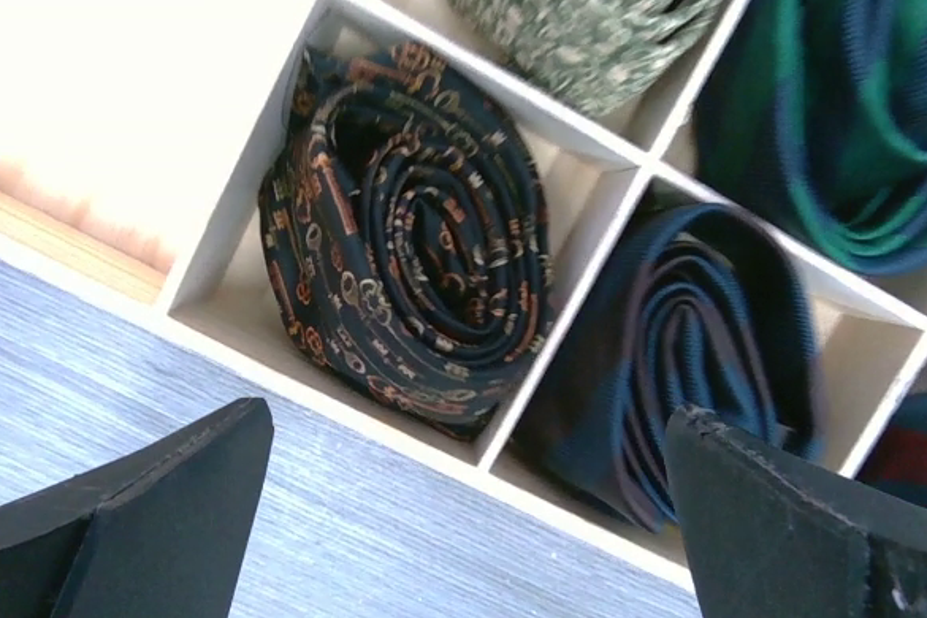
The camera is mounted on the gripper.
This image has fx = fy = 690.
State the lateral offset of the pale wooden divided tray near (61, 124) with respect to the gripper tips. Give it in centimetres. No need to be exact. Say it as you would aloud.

left by fourteen centimetres

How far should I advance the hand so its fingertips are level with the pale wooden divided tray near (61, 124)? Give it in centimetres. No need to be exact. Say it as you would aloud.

twelve centimetres

